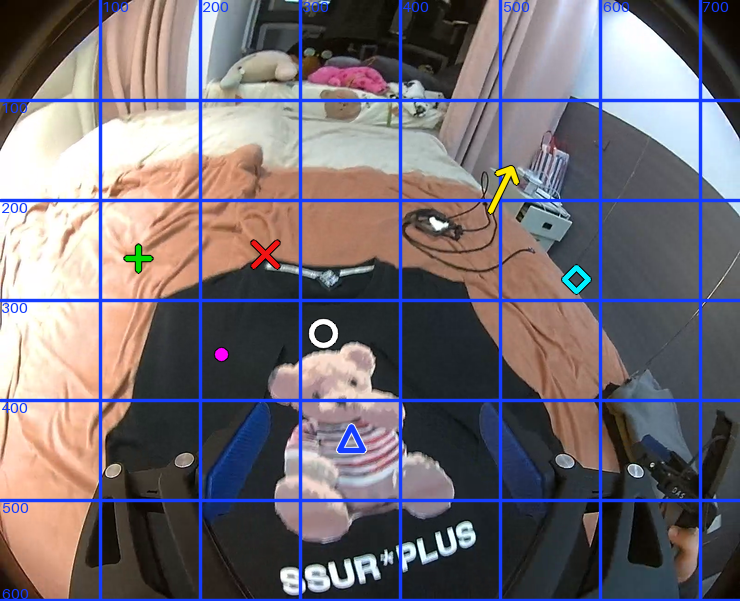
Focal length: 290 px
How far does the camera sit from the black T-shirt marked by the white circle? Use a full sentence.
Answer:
The image puts the black T-shirt marked by the white circle at a depth of 37.2 cm.
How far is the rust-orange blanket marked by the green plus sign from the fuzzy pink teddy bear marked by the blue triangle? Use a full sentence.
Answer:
The distance from the rust-orange blanket marked by the green plus sign to the fuzzy pink teddy bear marked by the blue triangle is 44.4 cm.
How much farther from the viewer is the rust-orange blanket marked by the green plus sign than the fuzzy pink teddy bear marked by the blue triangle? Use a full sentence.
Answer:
With the fuzzy pink teddy bear marked by the blue triangle set to zero depth, the rust-orange blanket marked by the green plus sign sits at 6.7 cm.
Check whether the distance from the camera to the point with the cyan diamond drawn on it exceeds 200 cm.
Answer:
No
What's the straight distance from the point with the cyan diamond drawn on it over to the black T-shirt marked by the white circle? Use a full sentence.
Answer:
The distance of the point with the cyan diamond drawn on it from the black T-shirt marked by the white circle is about 157.4 cm.
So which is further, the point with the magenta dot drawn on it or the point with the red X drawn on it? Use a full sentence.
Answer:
Looking at the point with the magenta dot drawn on it and the point with the red X drawn on it, the one further back is the point with the red X drawn on it.
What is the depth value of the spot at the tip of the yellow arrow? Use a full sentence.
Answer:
As far as I can tell, the spot at the tip of the yellow arrow is 133.8 cm from the camera.
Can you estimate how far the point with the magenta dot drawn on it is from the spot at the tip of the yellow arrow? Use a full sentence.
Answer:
As the crow flies, the spot at the tip of the yellow arrow to the point with the magenta dot drawn on it is 170.2 cm.
